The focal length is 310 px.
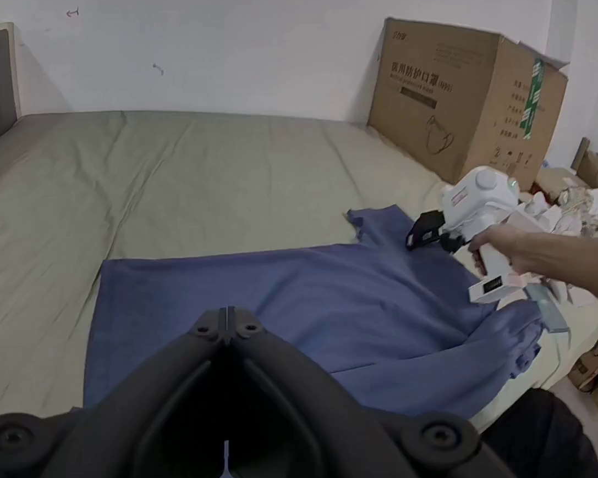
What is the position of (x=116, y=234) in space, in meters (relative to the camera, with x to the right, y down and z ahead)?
(-0.299, 0.002, 0.458)

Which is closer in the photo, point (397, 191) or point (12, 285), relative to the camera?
point (12, 285)

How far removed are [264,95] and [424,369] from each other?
1103 mm

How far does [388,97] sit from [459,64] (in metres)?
0.408

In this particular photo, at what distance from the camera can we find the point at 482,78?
766mm

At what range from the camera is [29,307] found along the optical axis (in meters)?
0.302

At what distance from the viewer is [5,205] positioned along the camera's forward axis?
1.392 ft

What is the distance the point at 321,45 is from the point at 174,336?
3.865ft

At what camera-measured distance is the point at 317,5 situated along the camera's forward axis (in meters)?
0.980

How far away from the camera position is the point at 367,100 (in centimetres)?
130.9

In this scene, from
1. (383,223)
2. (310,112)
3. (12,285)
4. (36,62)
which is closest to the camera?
(12,285)

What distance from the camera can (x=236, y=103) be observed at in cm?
112.4

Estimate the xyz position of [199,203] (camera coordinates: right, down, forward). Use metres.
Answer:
(-0.193, -0.069, 0.588)

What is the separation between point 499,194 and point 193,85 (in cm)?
105.1

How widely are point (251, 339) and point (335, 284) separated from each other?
15.84 inches

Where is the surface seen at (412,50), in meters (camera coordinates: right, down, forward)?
(0.474, -0.683, 1.019)

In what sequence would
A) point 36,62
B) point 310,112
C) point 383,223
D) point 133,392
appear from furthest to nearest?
1. point 310,112
2. point 36,62
3. point 383,223
4. point 133,392

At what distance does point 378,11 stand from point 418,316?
121.6 centimetres

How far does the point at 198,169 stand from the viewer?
697 mm

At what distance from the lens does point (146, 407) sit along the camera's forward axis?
6.0 centimetres

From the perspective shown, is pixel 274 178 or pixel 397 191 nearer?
pixel 274 178

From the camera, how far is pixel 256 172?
2.434ft

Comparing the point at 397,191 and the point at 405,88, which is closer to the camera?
the point at 397,191
